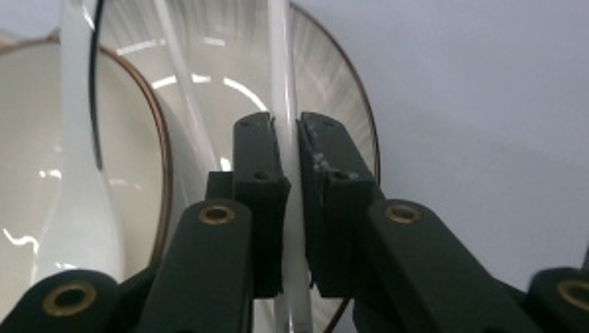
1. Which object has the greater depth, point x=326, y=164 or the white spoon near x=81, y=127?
the white spoon near x=81, y=127
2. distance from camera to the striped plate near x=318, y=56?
about 16.2 cm
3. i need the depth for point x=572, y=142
about 15.7 cm
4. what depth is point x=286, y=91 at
about 11.2 cm
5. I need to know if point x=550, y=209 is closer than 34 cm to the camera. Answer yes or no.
yes
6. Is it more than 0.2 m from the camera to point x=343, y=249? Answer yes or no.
no
